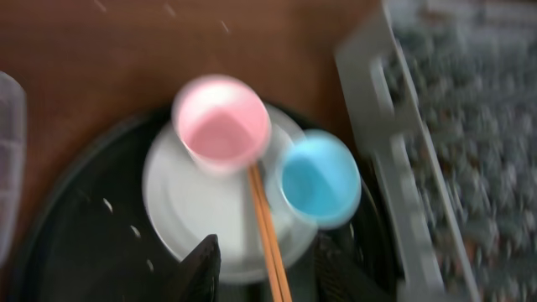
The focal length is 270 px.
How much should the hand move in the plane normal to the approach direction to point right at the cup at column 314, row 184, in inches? right by 1.8, down by 3.1
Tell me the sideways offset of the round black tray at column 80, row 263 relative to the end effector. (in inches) left by 6.8
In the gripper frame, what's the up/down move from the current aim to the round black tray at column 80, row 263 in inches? down by 5.1
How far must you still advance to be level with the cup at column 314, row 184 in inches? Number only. 6.4
